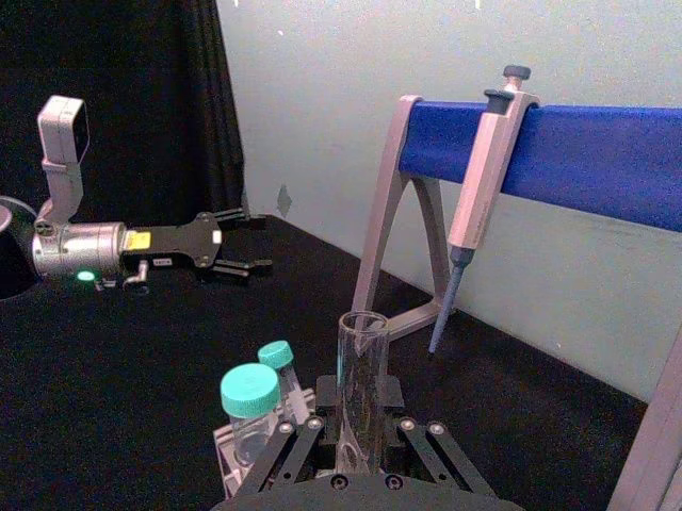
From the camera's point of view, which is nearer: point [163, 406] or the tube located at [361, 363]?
the tube located at [361, 363]
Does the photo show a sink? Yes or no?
no
